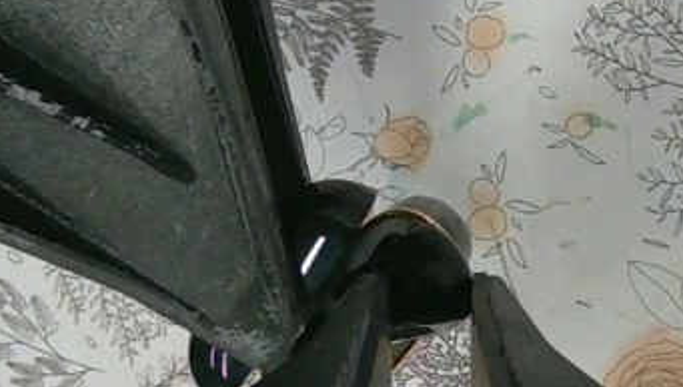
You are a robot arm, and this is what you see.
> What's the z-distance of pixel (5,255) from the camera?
roughly 348 mm
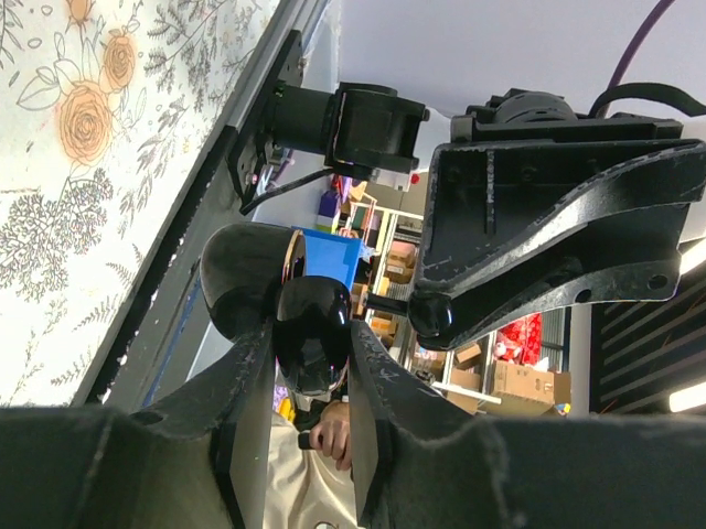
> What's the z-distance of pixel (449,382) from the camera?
roughly 3988 mm
